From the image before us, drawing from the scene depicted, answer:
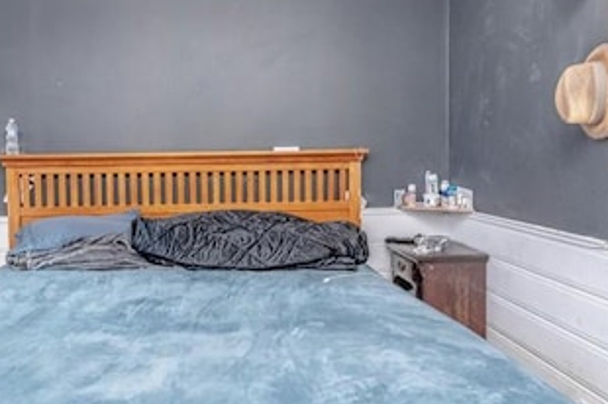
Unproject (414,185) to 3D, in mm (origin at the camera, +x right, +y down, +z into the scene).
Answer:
(710, -122, 3419)

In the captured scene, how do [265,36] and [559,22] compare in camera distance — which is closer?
[559,22]

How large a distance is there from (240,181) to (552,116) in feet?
5.68

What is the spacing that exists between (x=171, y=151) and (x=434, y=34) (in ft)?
6.29

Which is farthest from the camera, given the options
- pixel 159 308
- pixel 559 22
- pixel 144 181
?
pixel 144 181

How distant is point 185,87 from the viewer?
3135 mm

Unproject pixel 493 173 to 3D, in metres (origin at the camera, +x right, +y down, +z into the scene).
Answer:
(1.04, -0.17, 2.93)

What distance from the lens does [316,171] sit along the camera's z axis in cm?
322

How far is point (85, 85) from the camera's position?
3020mm

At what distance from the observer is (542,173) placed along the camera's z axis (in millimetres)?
2533

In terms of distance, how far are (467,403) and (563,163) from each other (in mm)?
1553

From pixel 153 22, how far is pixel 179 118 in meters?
0.65

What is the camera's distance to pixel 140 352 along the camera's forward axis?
1.49 m

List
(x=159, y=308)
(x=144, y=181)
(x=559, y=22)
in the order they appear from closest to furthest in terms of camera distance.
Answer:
(x=159, y=308) < (x=559, y=22) < (x=144, y=181)

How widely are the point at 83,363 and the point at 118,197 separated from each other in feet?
5.96

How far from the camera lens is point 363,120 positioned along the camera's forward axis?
11.0 feet

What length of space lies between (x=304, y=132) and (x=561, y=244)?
1597 millimetres

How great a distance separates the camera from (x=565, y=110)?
2.15 metres

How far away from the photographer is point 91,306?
192 centimetres

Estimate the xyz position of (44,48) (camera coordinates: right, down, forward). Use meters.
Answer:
(-1.70, -1.00, 2.95)

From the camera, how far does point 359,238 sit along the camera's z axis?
2792 millimetres

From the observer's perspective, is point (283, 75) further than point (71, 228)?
Yes
